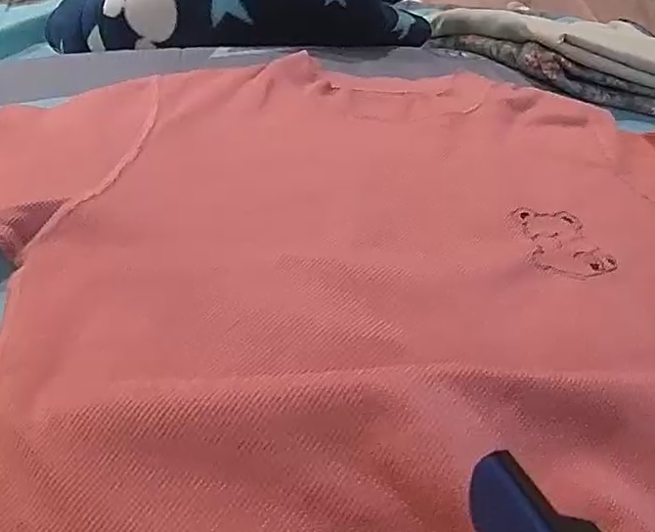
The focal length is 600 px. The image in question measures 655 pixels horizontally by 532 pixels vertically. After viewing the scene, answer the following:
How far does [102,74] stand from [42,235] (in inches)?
8.47

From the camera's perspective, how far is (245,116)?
0.348m

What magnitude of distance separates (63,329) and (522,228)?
8.76 inches

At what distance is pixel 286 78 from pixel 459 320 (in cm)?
22.3

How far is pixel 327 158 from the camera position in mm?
323

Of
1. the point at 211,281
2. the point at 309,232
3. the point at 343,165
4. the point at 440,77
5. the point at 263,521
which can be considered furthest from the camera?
the point at 440,77

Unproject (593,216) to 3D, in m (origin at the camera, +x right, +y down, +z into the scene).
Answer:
(0.152, -0.028, 0.317)

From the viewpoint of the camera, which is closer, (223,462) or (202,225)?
(223,462)

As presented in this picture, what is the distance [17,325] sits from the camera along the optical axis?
8.27 inches

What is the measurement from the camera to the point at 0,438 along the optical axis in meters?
0.170

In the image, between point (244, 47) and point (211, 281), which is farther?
point (244, 47)

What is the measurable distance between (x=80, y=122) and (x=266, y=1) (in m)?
0.206

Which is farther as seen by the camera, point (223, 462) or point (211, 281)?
point (211, 281)

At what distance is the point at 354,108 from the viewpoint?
37.1cm

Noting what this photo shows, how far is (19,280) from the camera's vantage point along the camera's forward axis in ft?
0.752

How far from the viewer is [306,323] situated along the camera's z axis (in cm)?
22.8

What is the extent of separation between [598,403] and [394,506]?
0.288 ft

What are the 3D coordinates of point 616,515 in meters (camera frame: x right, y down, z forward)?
(0.099, 0.080, 0.170)

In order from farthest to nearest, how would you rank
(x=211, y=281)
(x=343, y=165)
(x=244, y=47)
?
1. (x=244, y=47)
2. (x=343, y=165)
3. (x=211, y=281)

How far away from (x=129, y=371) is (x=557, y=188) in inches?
10.20

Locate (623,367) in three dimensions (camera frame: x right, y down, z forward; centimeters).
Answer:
(12.6, 4.0, 22.9)

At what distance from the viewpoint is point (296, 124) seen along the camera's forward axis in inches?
13.65

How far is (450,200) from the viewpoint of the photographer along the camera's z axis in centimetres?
30.9
